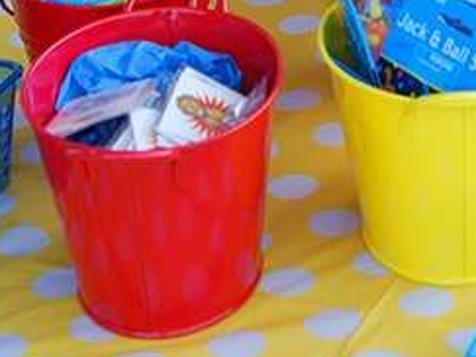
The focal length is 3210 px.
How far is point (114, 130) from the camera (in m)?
1.47
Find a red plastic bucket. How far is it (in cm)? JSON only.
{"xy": [163, 197], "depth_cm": 144.7}
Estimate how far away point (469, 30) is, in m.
1.48
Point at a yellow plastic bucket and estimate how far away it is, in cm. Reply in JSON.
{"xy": [445, 167], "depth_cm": 148.7}
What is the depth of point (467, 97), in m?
1.46
